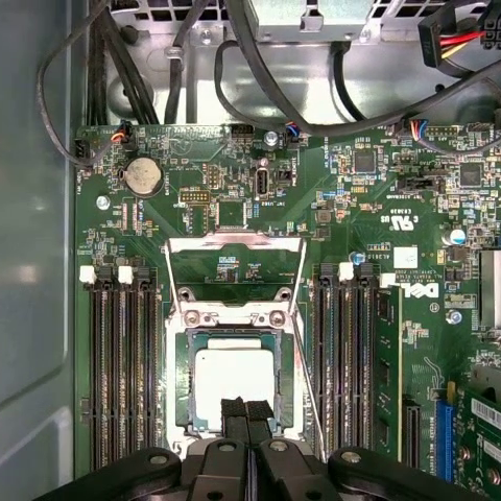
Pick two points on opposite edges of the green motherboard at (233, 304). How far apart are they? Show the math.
Real span ~ 22.8 cm
Edge pixels: (76, 302), (492, 308)
Span in pixels = sqrt((492 - 76)**2 + (308 - 302)**2) = 416 px
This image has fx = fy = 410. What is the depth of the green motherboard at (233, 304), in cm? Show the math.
Distance from the camera = focal length * real span / span in pixels = 410 * 22.8 / 416 = 22.5 cm
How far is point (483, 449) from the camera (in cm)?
18.7
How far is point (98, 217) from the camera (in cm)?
23.4
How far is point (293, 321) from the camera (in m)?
0.222
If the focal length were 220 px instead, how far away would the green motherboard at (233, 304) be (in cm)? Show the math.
Distance from the camera = focal length * real span / span in pixels = 220 * 22.8 / 416 = 12.1 cm
